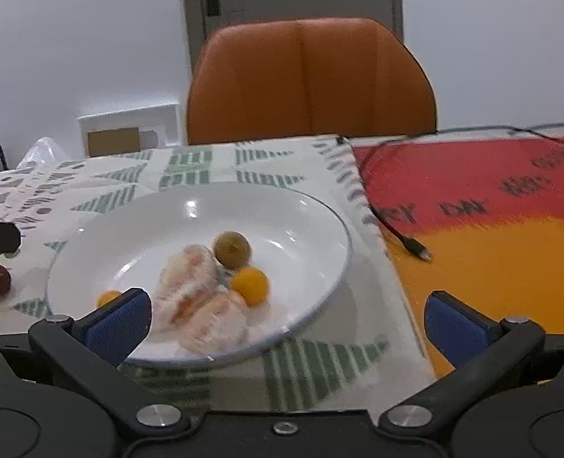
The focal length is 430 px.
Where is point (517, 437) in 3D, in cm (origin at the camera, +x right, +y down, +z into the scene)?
(3.3, 3.1, 4.9)

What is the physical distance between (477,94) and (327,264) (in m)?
1.105

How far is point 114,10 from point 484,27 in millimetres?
1418

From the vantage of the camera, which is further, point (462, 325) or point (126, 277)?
point (126, 277)

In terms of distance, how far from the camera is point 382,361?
230 mm

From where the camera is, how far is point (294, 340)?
0.258m

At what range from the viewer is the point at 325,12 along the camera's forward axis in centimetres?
158.4

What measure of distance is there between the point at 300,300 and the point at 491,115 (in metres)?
1.065

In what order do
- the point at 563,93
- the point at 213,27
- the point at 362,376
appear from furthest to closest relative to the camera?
1. the point at 213,27
2. the point at 563,93
3. the point at 362,376

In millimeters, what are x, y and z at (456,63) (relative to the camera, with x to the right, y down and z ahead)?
(569, -526, 1231)

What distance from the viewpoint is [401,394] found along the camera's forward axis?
0.686 feet

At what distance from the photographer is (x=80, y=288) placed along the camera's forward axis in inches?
10.80

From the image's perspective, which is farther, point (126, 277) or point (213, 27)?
point (213, 27)

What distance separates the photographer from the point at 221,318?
0.724ft

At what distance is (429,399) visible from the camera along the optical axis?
0.206 ft

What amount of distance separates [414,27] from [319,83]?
95.2 centimetres

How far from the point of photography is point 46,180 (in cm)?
52.7
